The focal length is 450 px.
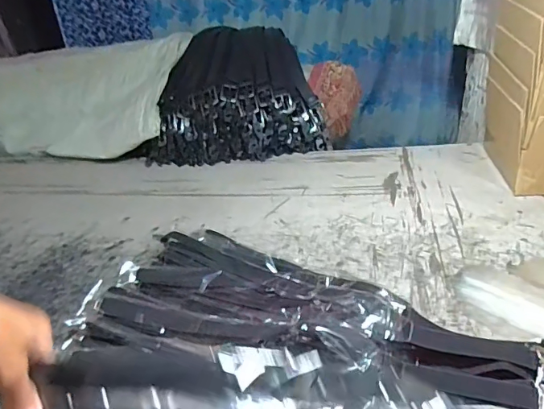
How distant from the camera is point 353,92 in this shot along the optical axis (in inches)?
59.99

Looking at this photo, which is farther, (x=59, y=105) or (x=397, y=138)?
(x=397, y=138)

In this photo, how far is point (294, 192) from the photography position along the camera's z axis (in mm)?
1056

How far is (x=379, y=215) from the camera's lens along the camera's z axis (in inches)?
36.14

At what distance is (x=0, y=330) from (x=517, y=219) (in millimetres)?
851

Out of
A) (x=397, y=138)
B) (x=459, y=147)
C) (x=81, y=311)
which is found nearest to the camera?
(x=81, y=311)

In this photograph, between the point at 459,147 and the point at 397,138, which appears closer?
the point at 459,147

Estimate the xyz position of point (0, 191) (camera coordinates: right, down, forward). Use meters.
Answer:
(-0.688, -0.034, 1.137)

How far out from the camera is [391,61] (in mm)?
2282

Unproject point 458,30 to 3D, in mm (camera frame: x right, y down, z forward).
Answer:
(518, -485, 1248)

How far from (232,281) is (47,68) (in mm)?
1138

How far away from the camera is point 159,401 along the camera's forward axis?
35.6 centimetres

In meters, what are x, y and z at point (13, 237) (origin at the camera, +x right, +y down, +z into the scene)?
(-0.564, 0.071, 0.978)

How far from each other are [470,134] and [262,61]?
64.7 cm

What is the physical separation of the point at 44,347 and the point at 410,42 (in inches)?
87.97

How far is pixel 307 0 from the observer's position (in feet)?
7.011

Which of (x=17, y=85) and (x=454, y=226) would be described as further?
(x=17, y=85)

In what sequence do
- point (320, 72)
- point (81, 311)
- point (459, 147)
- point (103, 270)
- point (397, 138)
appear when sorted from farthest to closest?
point (397, 138), point (320, 72), point (459, 147), point (103, 270), point (81, 311)

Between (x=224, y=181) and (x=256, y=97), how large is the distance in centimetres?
24.2

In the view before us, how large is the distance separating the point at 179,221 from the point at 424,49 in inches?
68.77

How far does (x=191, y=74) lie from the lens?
1295 mm

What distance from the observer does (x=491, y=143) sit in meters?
1.100

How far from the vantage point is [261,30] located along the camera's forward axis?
1404 mm
